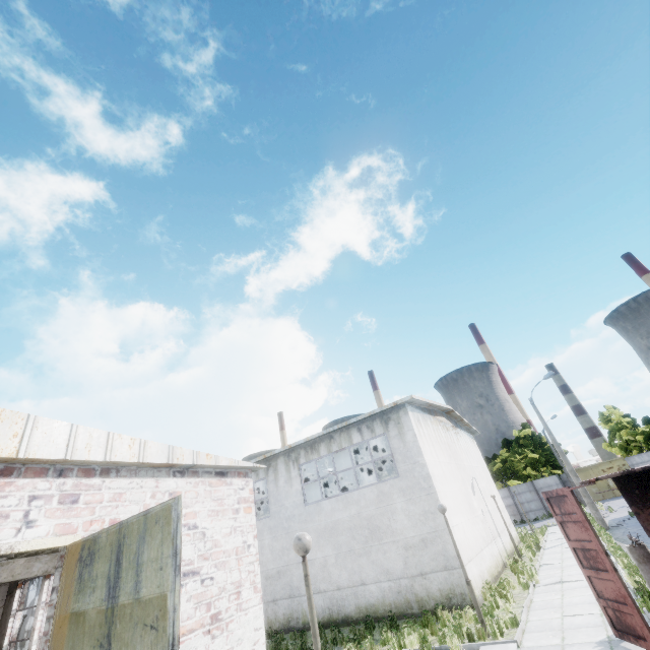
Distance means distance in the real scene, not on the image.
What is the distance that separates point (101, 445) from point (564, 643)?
37.5ft

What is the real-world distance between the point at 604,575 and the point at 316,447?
12684 mm

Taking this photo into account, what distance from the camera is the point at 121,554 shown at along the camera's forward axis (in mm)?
3496

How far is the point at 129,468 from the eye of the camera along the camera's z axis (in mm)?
5477

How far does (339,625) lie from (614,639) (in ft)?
35.2

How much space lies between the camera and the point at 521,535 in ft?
80.4

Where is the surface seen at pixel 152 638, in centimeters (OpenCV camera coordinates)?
(-148, 269, 279)

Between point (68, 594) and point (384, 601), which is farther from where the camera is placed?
point (384, 601)

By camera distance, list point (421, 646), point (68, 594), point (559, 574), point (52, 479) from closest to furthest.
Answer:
point (68, 594) < point (52, 479) < point (421, 646) < point (559, 574)

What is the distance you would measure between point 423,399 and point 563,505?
28.9ft

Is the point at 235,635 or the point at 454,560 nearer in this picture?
the point at 235,635

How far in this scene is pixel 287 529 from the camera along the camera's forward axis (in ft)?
56.3

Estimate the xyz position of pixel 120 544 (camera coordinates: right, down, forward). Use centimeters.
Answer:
(-225, 241, 357)

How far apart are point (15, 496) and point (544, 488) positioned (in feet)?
155

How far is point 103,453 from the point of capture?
5.03 meters

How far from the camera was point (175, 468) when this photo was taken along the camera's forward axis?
6133 mm

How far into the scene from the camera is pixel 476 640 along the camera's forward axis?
9383 mm

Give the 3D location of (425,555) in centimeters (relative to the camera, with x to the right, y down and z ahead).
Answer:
(412, 948, 1339)

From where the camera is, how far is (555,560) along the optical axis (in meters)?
16.3

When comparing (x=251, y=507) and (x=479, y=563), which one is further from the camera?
(x=479, y=563)

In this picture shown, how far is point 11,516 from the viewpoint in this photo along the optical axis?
4090mm

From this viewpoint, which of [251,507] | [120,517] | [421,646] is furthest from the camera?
[421,646]

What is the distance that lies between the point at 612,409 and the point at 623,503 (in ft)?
90.1
